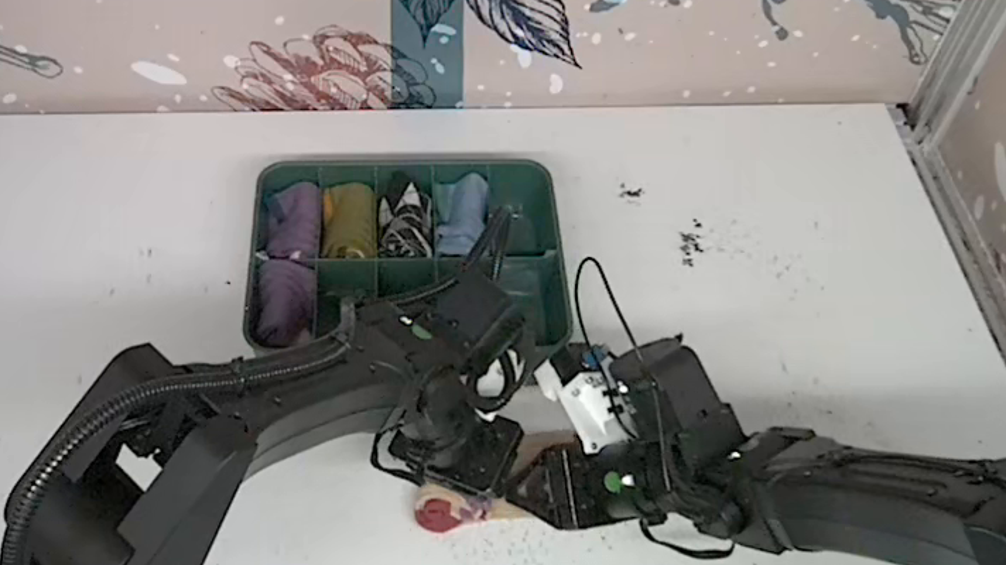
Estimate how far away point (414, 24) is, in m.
1.18
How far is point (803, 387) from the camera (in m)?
0.99
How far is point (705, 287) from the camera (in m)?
1.08
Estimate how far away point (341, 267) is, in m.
1.03
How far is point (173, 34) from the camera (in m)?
1.19
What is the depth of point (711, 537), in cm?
68.8
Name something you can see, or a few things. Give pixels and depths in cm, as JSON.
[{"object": "purple striped sock", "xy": [284, 291], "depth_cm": 98.0}, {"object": "rolled purple sock", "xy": [291, 213], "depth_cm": 106.0}]
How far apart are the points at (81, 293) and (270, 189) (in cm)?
22.6
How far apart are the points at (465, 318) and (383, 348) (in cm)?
10.3
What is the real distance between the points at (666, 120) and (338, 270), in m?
0.46
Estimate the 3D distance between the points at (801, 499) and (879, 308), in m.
0.51
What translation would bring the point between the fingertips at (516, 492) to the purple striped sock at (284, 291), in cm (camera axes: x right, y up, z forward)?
-21.1, 16.9, 8.0
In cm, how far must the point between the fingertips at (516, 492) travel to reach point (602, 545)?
8.8
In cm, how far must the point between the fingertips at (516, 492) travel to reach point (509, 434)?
9.7
